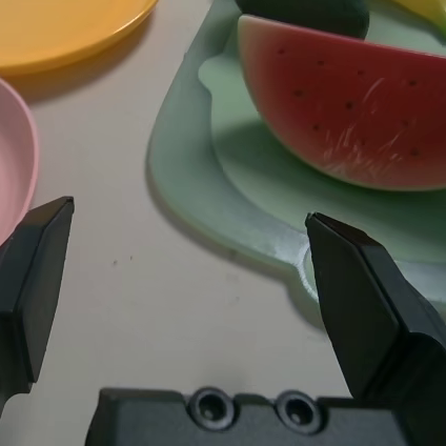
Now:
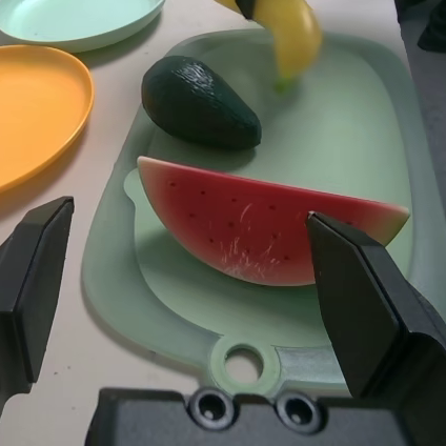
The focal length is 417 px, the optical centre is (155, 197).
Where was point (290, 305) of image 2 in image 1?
[401, 215]
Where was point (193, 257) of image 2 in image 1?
[281, 154]
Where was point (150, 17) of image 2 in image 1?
out of view
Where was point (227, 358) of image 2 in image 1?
hidden
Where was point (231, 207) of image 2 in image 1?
[355, 83]
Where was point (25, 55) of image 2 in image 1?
out of view
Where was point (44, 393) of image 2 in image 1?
[103, 282]
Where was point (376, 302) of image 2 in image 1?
on the gripper
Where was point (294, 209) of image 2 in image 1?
[443, 86]
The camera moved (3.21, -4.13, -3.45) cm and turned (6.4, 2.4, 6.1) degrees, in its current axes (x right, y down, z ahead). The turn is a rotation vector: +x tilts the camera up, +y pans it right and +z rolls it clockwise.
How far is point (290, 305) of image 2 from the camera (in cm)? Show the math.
Match in image 1: (401, 215)
Lens distortion: small
Corrected for the turn = (401, 215) rotated by (-6.4, -2.4, -6.1) degrees = (383, 236)
Parallax in x = 383 - 290 = 93 px
Pixels from centre = 383 - 155 = 228 px
Depth = (focal length × move right - pixels from centre × move ahead) / parallax = (417 × 3.21 - 228 × (-3.45)) / 93 = (1338.57 - (-786.6)) / 93 = 2125.17 / 93 = 22.9 cm
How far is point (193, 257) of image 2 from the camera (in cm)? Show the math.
Match in image 1: (281, 154)
Lens distortion: small
Corrected for the turn = (281, 154) rotated by (-6.4, -2.4, -6.1) degrees = (259, 189)
Parallax in y = 189 - 257 = -68 px
Pixels from centre = 189 - 197 = -8 px
Depth = (focal length × move down - pixels from centre × move ahead) / parallax = (417 × (-4.13) - (-8) × (-3.45)) / (-68) = (-1722.21 - 27.6) / (-68) = -1749.81 / (-68) = 25.7 cm
